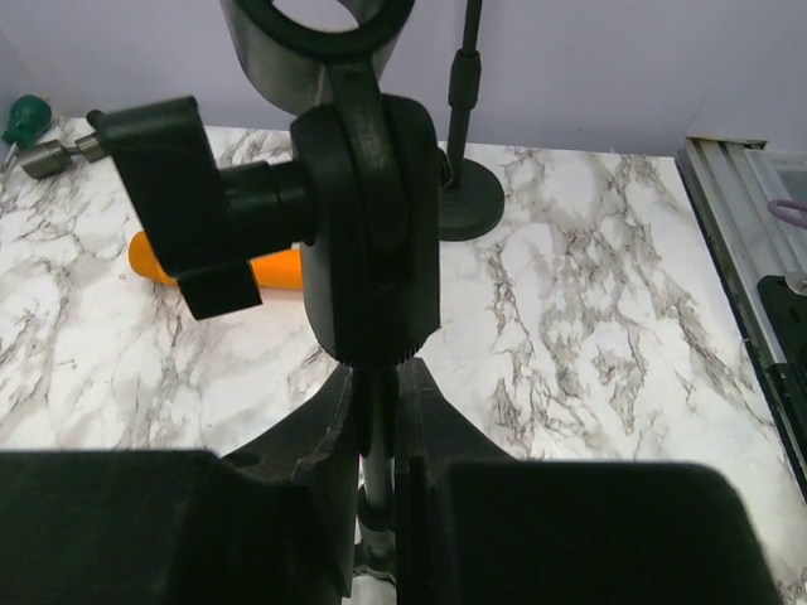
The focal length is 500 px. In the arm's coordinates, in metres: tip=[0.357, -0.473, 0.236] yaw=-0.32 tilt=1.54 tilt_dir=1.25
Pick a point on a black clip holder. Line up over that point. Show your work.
Black clip holder: at (366, 214)
Going straight down, the gripper lands at: (385, 370)
Gap right in the image ≈ 0.000 m
Gap up in the image ≈ -0.018 m (measured in the arm's xy plane; from this camera angle, the point appears above the landing spot)
Image right, in the arm's axes = (cos(yaw), sin(yaw)) = (cos(-0.32), sin(-0.32)) = (0.949, -0.315)
Image up, in the arm's axes = (-sin(yaw), cos(yaw)) = (0.315, 0.949)
Move = gap right * image right + gap up * image up = 0.000 * (0.949, -0.315) + (-0.018) * (0.315, 0.949) = (-0.006, -0.017) m
Goal = tip + move = (0.357, -0.473) + (-0.006, -0.017) = (0.351, -0.490) m
Length of the move = sqrt((-0.006)^2 + (-0.017)^2) = 0.018 m
Lined up before the move (within 0.02 m)? 0.018 < 0.02, so yes
